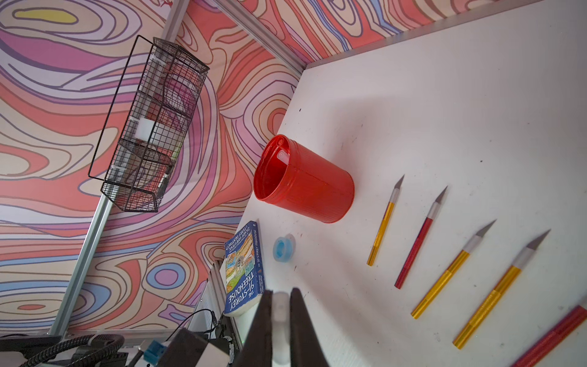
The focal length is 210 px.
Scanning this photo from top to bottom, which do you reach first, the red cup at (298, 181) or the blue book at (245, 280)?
the red cup

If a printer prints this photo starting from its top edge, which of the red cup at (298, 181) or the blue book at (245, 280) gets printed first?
the red cup

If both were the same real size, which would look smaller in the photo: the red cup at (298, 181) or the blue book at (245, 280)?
the blue book

